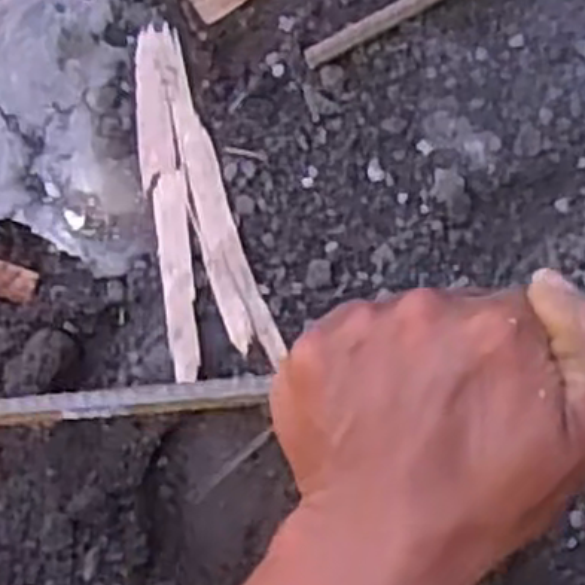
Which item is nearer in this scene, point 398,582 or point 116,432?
point 398,582

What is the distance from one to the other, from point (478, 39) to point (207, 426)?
0.220m

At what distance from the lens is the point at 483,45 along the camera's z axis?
49.6 cm

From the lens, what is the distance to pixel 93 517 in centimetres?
51.0

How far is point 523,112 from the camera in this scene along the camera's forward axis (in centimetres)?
49.2

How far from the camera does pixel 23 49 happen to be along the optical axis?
50.8cm

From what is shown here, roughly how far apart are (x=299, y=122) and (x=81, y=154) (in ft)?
0.348

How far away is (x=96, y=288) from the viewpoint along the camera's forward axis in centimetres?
51.4

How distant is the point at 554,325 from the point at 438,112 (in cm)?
17.0

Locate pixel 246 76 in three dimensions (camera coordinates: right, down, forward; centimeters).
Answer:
(-2.2, -10.3, 51.0)

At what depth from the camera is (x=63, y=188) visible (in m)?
0.515

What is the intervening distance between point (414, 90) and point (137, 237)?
14.7cm

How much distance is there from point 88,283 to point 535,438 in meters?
0.250

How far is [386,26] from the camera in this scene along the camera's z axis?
501 millimetres

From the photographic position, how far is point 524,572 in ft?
1.583

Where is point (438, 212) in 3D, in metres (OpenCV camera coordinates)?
(0.066, -0.037, 0.494)

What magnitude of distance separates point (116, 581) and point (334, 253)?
0.181 m

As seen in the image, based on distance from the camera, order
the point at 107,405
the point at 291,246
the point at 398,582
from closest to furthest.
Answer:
the point at 398,582 → the point at 107,405 → the point at 291,246

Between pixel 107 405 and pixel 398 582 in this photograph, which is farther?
pixel 107 405

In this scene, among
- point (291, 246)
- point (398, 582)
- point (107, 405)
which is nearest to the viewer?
point (398, 582)

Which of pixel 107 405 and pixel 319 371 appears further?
pixel 107 405

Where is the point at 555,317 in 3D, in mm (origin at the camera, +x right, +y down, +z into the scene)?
(85, 8, 357)

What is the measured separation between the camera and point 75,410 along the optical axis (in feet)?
1.335
